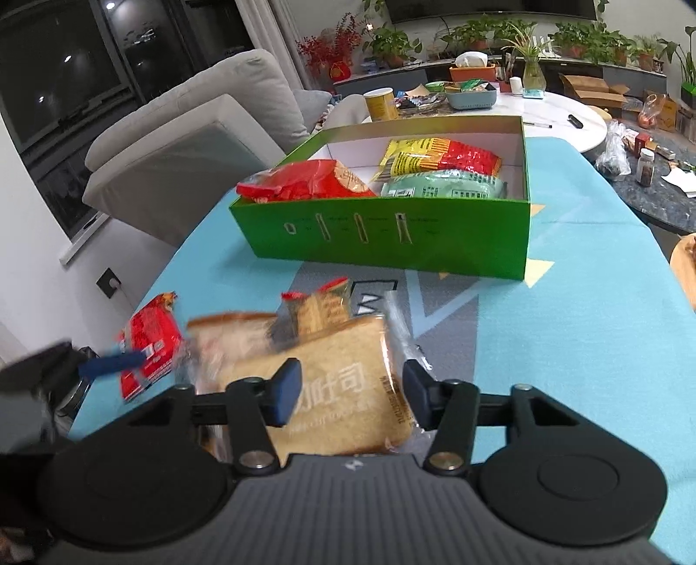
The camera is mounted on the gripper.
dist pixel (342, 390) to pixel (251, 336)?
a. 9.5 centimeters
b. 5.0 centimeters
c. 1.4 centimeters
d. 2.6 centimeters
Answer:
a
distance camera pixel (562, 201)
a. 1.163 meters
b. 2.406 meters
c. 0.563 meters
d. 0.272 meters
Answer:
d
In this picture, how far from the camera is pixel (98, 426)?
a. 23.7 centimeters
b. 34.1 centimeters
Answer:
a
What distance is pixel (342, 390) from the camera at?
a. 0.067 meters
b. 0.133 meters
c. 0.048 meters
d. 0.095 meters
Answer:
b
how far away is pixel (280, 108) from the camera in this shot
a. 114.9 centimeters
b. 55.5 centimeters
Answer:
b
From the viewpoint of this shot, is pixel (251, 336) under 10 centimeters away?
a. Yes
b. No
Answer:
b
